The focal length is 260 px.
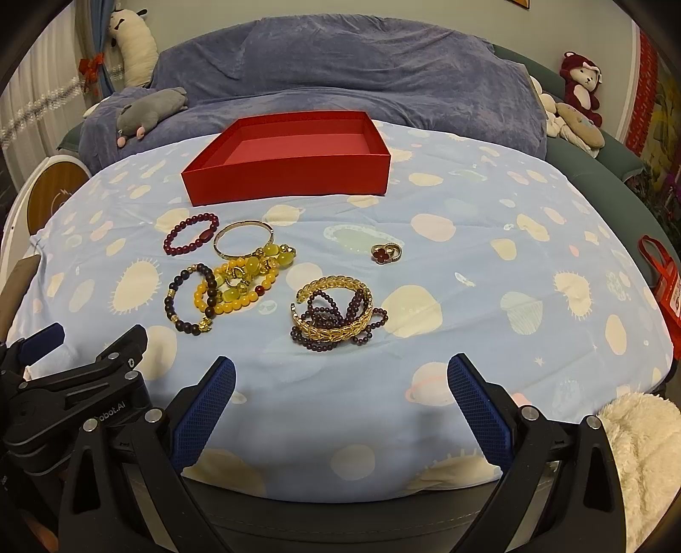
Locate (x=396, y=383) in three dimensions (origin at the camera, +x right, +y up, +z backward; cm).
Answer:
(3.4, -6.0, -15.3)

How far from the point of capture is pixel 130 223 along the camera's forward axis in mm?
269

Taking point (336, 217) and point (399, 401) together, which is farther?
point (336, 217)

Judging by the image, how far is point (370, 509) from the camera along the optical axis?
4.31 inches

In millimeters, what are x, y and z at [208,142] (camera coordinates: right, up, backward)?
(-288, 311, -455)

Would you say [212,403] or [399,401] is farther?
[399,401]

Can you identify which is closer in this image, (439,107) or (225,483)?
(225,483)

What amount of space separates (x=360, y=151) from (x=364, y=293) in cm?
29.1

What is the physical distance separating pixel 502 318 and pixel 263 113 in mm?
1007

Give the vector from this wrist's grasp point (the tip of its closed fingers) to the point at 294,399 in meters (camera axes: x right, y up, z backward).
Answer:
(-0.030, -0.031, -0.017)

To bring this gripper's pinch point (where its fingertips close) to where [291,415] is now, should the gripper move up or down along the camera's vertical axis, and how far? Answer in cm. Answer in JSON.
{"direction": "down", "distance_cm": 3.9}

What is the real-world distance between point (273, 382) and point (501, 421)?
0.426ft

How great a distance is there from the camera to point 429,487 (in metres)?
0.11

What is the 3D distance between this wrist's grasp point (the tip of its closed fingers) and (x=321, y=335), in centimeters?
3.7

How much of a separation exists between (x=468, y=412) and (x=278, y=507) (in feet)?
0.39

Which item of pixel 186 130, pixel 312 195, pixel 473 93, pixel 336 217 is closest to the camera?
pixel 336 217

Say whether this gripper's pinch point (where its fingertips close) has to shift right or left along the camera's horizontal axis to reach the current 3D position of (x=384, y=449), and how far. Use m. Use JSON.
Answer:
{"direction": "right", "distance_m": 0.023}

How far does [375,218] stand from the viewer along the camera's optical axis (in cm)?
26.1

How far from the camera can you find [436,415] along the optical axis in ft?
0.45

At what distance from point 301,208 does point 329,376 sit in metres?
0.18

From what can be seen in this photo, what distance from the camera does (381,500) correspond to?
4.43 inches

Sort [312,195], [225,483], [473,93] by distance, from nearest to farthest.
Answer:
1. [225,483]
2. [312,195]
3. [473,93]

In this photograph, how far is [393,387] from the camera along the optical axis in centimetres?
15.1

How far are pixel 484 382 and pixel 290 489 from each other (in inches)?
4.61

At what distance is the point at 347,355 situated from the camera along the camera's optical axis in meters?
0.17

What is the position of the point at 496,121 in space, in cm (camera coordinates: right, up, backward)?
(66.4, 71.1, -82.4)

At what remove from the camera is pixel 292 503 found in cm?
11.2
